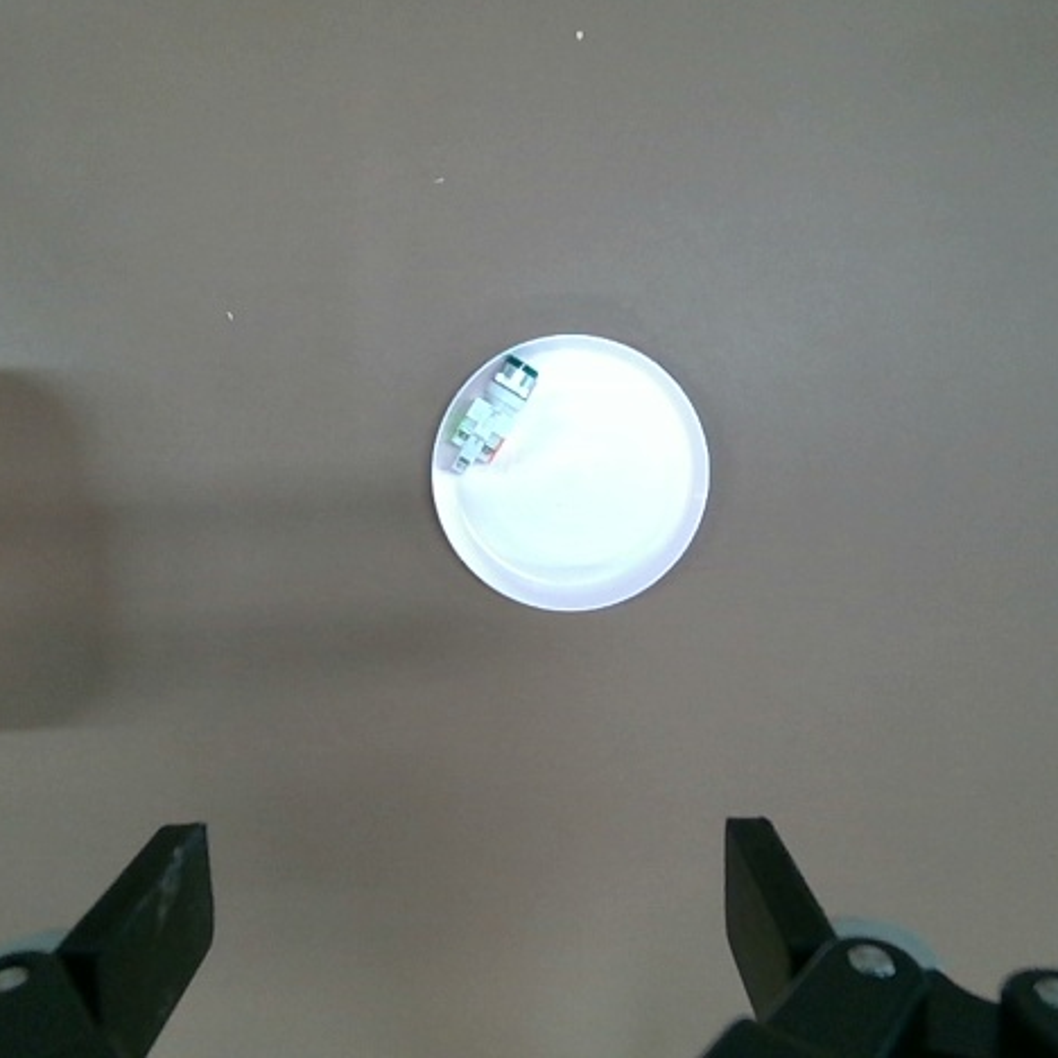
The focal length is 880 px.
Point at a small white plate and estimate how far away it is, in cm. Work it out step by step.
Pixel: (582, 514)
Opposite edges: (432, 472), (708, 472)
Size in the image = 708 - 432 = 276 px
Actual size ≈ 18.4 cm
Depth = focal length · actual size / size in the image = 880 · 18.4 / 276 = 58.7 cm
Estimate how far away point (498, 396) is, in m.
0.563
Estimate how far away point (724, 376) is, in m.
0.588
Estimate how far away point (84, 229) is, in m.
0.584
